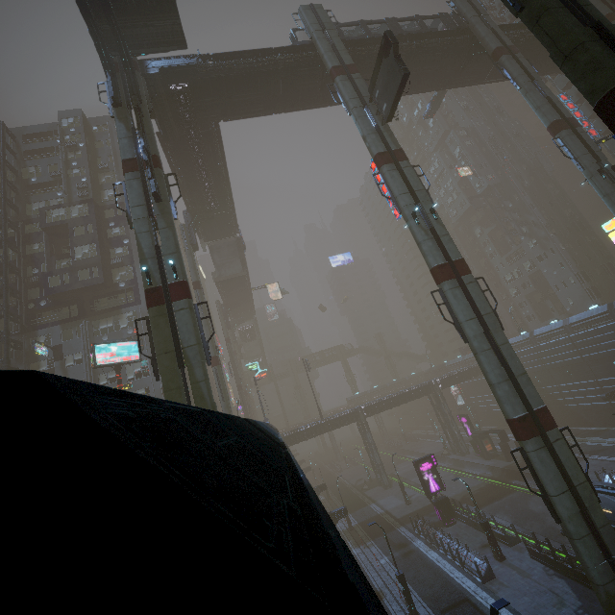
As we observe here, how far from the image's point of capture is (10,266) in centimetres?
3559

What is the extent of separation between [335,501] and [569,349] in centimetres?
3993

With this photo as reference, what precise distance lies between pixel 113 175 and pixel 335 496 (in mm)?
58595

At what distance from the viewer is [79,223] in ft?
121

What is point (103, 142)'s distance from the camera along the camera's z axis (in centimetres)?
4331

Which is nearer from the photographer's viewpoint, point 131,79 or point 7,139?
point 131,79

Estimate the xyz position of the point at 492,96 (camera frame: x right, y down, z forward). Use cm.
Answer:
(4147, -4729, 6894)

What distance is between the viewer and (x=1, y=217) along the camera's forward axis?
3500 centimetres

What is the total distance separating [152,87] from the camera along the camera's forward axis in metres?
24.2

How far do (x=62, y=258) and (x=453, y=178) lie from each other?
235 feet

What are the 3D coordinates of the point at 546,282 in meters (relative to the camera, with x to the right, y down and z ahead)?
(46.45, -4.95, 59.81)

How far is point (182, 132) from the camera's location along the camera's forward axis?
2888 centimetres

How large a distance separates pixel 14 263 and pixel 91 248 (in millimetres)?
9022

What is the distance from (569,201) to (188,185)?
69.5 m

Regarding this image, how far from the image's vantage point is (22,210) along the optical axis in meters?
38.3

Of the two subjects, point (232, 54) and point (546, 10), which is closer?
point (546, 10)

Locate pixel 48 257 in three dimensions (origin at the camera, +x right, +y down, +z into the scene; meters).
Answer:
(-30.71, -5.98, 36.47)

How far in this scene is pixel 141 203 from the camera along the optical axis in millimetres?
17797

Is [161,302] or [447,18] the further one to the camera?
[447,18]

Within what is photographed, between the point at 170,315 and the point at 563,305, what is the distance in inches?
2576

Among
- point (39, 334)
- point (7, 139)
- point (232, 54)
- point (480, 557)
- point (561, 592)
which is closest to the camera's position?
point (561, 592)

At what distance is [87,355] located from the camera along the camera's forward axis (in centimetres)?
3272

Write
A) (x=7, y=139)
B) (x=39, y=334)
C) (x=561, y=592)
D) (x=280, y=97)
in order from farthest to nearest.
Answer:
(x=7, y=139), (x=39, y=334), (x=280, y=97), (x=561, y=592)
